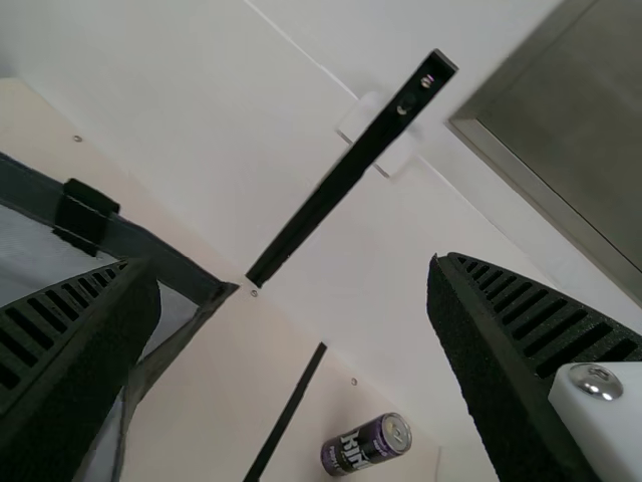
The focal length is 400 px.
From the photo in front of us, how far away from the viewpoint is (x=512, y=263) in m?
0.56

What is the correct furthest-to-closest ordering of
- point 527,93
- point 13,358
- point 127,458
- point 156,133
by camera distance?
point 156,133 > point 527,93 > point 127,458 > point 13,358

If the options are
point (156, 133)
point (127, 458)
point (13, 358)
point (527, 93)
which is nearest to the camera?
point (13, 358)

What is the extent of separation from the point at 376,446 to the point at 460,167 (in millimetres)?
460

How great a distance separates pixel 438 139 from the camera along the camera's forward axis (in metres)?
0.66

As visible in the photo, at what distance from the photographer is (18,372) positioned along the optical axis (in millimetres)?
68

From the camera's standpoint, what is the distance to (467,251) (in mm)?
572

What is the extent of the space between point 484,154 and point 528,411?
65.0 centimetres

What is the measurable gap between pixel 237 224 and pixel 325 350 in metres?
0.30

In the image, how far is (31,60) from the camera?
2.309 ft

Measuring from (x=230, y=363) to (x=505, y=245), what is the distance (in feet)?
1.50

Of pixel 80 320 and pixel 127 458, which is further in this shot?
pixel 127 458

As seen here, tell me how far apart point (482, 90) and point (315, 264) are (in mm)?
380

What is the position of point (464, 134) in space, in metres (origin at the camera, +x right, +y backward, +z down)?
(0.233, -0.638, -0.173)

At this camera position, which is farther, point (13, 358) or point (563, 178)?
point (563, 178)

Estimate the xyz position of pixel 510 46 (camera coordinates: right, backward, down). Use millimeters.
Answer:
(257, -531, -264)

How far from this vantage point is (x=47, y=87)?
0.72 m

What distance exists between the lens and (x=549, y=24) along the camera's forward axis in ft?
1.68

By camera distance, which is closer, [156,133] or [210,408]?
[210,408]

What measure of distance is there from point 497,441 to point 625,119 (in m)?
0.64

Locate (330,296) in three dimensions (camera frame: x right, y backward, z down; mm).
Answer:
(16, -711, 101)

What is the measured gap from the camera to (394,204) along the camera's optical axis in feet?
1.90

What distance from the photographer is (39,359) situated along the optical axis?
2.78 inches
